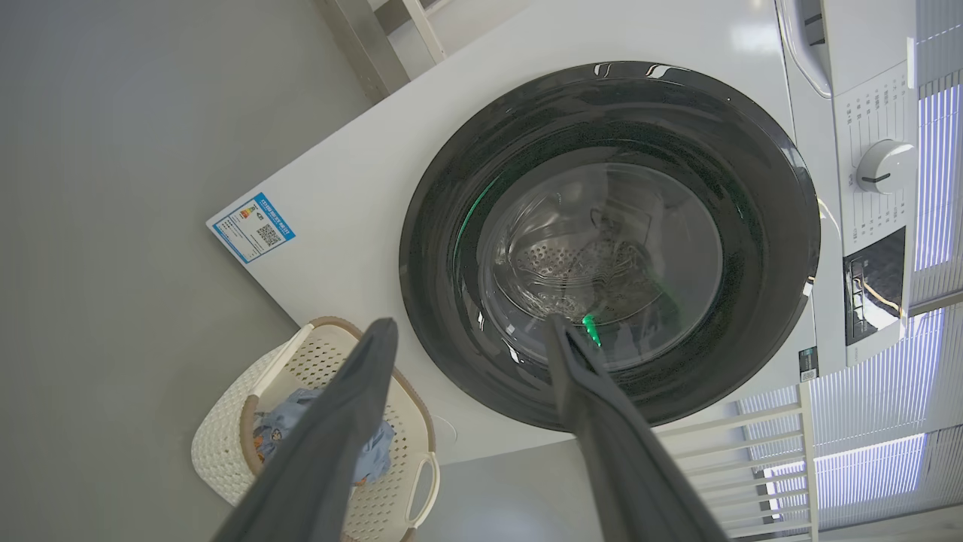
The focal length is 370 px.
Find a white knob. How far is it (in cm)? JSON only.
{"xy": [885, 165], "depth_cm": 34.9}
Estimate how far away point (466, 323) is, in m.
0.478
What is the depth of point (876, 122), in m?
0.344
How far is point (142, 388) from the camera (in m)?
0.375
